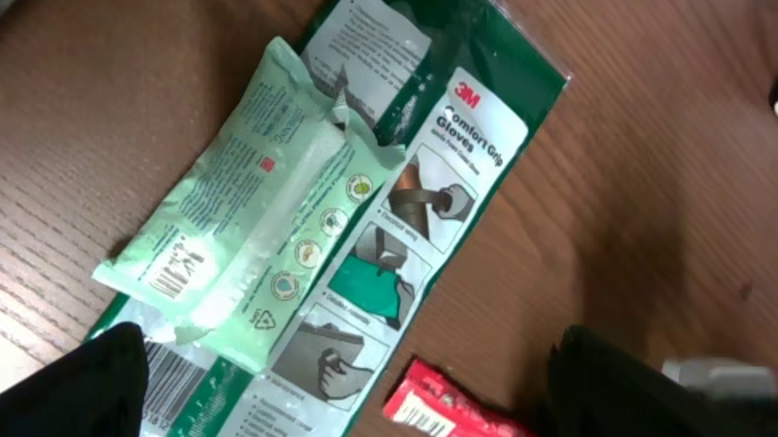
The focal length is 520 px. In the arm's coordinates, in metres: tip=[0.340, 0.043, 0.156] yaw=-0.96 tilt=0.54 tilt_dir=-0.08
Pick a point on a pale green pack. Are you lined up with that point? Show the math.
Pale green pack: pixel (220, 261)
Going straight down, the gripper lands at: (231, 235)
Error right in the image ≈ -0.004 m
Error up in the image ≈ -0.012 m
Image right, in the arm's axes = (cos(yaw), sin(yaw)) = (cos(-0.96), sin(-0.96)) = (0.574, -0.819)
Image up, in the arm's axes = (-sin(yaw), cos(yaw)) = (0.819, 0.574)
Move = error right · image right + error up · image up = -0.004 · (0.574, -0.819) + (-0.012) · (0.819, 0.574) = (-0.012, -0.004) m
Goal = tip + move = (0.340, 0.043) + (-0.012, -0.004) = (0.328, 0.039) m
Length of the move = √((-0.012)² + (-0.004)²) = 0.013 m
Lined up (within 0.02 m)? 0.013 < 0.02, so yes
